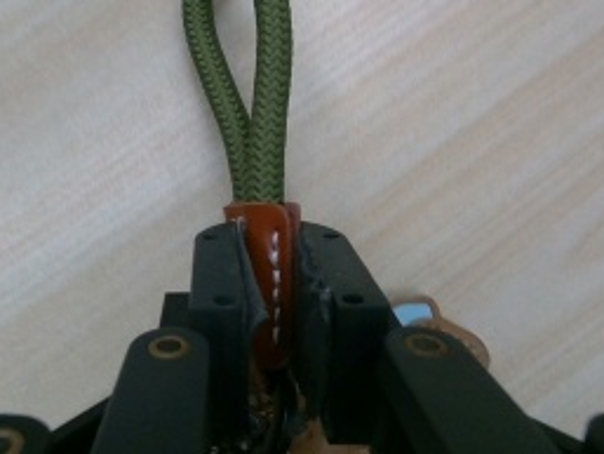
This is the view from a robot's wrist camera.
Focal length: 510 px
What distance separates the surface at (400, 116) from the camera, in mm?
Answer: Approximately 136 millimetres
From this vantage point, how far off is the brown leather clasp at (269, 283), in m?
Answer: Approximately 0.10 metres
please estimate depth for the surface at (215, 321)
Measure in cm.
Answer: Approximately 7 centimetres
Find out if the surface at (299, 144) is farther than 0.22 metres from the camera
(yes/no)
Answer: No
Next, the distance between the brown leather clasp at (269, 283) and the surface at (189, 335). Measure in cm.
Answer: Approximately 3 centimetres
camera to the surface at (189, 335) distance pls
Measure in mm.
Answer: Approximately 72 millimetres
